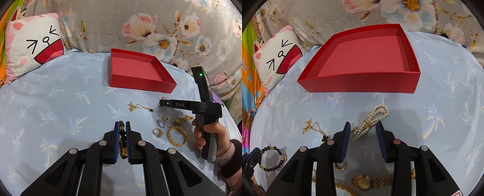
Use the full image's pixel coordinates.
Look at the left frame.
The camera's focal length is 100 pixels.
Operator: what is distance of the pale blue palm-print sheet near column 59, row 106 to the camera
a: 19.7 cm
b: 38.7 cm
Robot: a
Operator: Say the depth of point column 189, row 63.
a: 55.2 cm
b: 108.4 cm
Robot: a
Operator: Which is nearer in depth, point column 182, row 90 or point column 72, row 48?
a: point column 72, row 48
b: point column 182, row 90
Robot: b
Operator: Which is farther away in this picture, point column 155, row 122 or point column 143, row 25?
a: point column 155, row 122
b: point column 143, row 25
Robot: b
